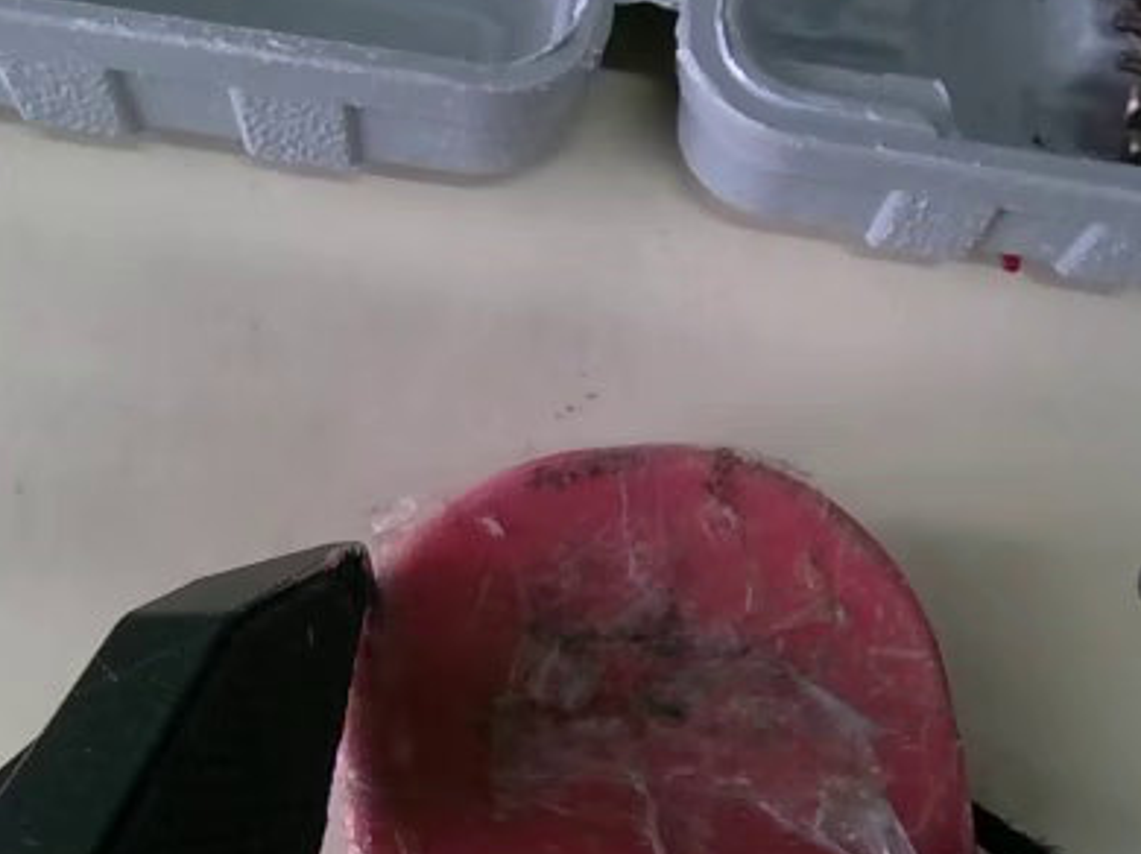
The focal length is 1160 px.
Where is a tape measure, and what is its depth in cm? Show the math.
Position in the image: (653, 756)
Edges: (346, 804), (952, 705)
Span in the image = √((952 - 346)² + (804 - 705)²) = 614 px
Physical span ≈ 5.4 cm
Depth = focal length · physical span / span in the image = 1160 · 5.4 / 614 = 10.2 cm
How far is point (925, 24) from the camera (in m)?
0.158
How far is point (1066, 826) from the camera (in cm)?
11.8
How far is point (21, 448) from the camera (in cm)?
11.7
